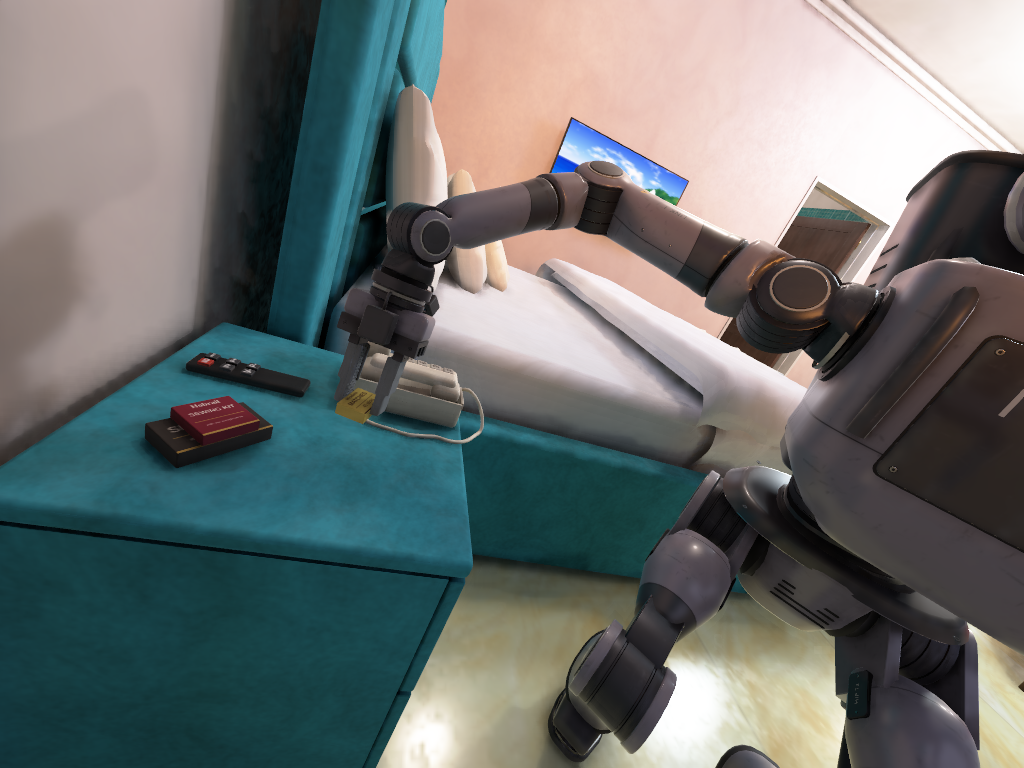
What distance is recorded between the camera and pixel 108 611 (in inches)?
15.05

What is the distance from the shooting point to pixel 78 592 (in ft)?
1.204

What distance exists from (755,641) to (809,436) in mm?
1169

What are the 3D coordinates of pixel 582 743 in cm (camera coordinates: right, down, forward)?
(13.2, 67.2, 74.8)

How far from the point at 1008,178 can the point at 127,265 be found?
1018 millimetres

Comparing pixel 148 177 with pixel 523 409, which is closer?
pixel 148 177

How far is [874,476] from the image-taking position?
1.272ft

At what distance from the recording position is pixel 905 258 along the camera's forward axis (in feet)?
1.686

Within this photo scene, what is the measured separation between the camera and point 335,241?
757mm

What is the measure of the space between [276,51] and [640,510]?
126.8 cm

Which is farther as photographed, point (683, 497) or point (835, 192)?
point (835, 192)

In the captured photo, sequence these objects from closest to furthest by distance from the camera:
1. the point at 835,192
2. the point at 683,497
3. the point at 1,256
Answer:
1. the point at 1,256
2. the point at 683,497
3. the point at 835,192

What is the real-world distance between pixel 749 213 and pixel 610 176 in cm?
363.8

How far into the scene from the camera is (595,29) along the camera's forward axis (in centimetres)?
268.4

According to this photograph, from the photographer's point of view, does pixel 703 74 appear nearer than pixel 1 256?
No

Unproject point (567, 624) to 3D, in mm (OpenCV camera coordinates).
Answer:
(142, 614, 1021)

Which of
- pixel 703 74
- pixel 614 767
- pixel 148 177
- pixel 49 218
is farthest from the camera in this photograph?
pixel 703 74

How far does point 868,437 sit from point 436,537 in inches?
17.87

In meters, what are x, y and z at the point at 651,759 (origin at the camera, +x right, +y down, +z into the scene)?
(0.283, 0.763, 0.812)

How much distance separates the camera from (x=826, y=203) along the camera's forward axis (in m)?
5.072

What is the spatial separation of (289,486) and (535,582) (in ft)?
2.791

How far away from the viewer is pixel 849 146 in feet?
10.874

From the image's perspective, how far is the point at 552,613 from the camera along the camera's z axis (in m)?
1.033
